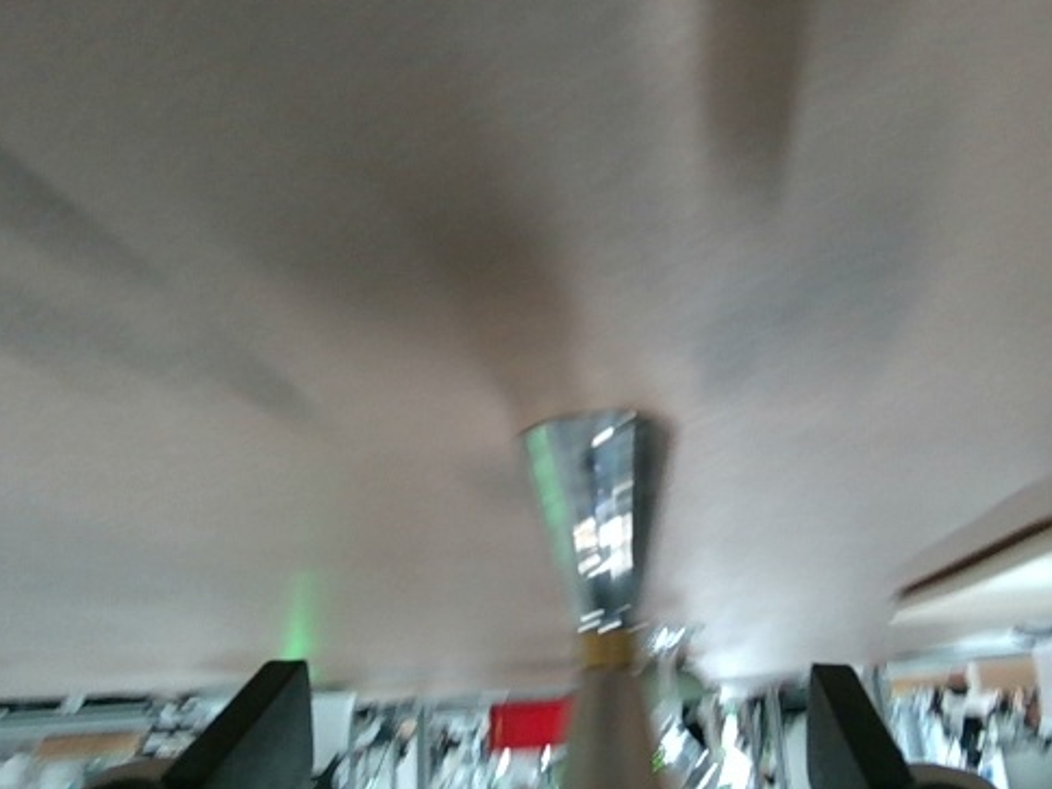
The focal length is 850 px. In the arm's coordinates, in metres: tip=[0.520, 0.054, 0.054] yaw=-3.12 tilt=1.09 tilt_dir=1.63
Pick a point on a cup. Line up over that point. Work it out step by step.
Cup: at (603, 518)
Going straight down, the gripper lands at: (540, 405)
Gap right in the image: about 0.011 m
Gap up in the image: about -0.024 m
Image right, in the arm's axes = (cos(yaw), sin(yaw)) = (cos(-3.12), sin(-3.12)) = (-1.000, -0.022)
Image up, in the arm's axes = (-sin(yaw), cos(yaw)) = (0.022, -1.000)
Move = gap right * image right + gap up * image up = 0.011 * (-1.000, -0.022) + (-0.024) * (0.022, -1.000) = (-0.012, 0.024) m
Goal = tip + move = (0.520, 0.054) + (-0.012, 0.024) = (0.508, 0.078) m
Length of the move = sqrt((-0.012)^2 + 0.024^2) = 0.027 m
Lined up to begin with (within 0.02 m)? 0.027 >= 0.02, so no
